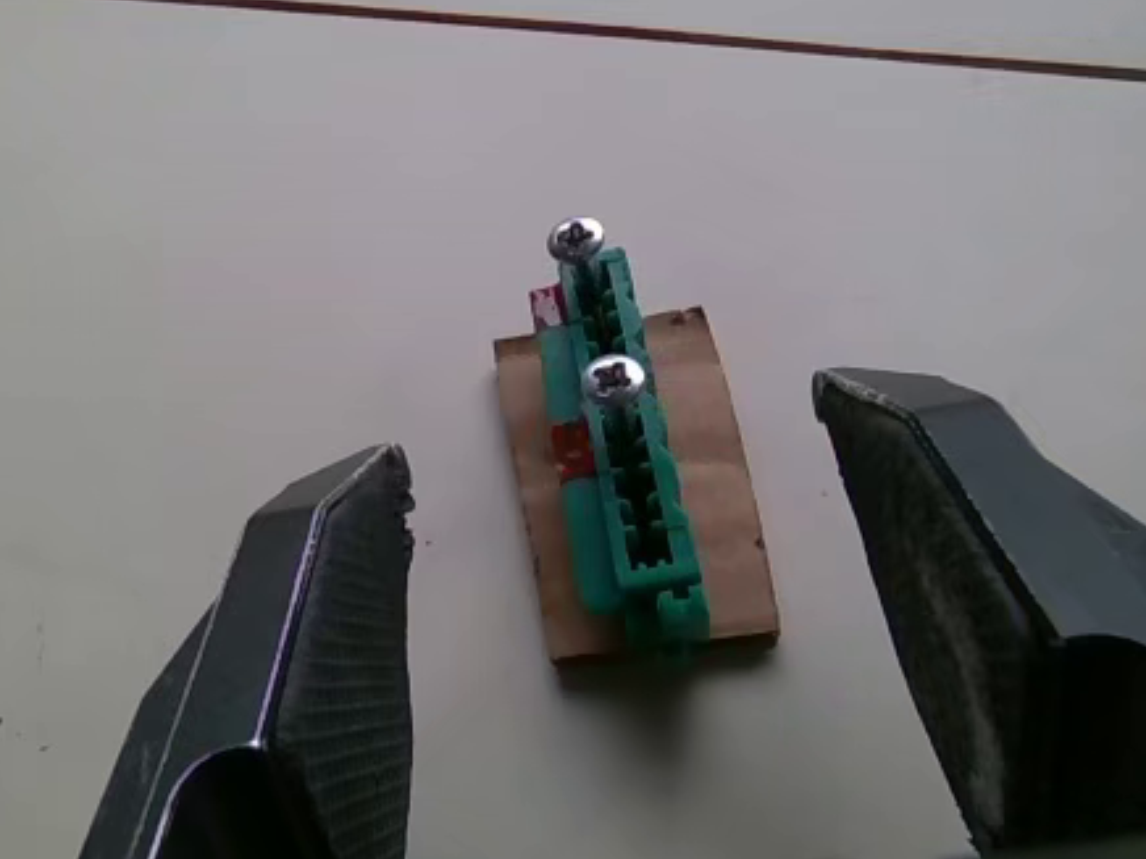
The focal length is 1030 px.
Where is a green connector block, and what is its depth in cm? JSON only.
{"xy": [647, 555], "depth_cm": 10.1}
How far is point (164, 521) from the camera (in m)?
0.117
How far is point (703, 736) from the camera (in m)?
0.101
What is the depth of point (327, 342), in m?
0.131
